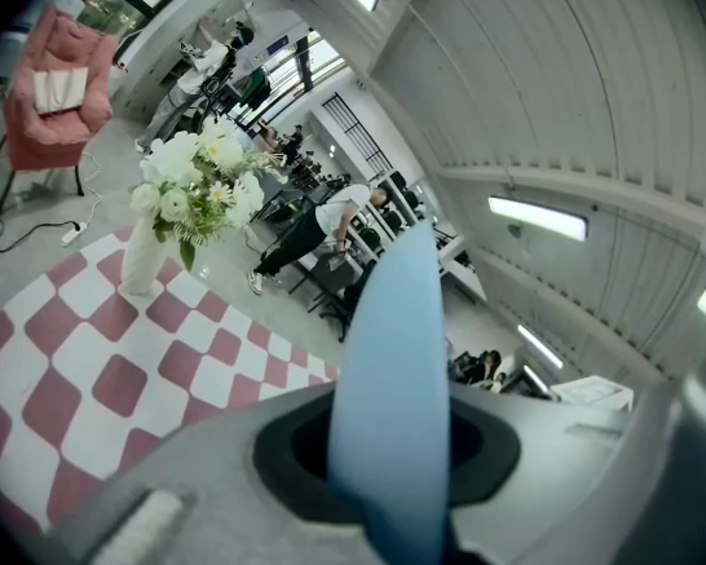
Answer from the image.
> Say the depth of the spot at pixel (462,237). Tell me briefly.
Depth: 3.50 meters.
> By how much does the camera's distance to the spot at pixel (481,211) exceed its distance to the spot at pixel (523,206)? Tell me briefly.
1.31 meters farther.
> From this vantage point, how far off is the spot at pixel (405,150)? Tell me briefly.
5.32 meters or so.
> Checking: how far is the spot at pixel (259,331) from my camera right now? Answer in a sentence.
It's roughly 0.50 meters from the lens.
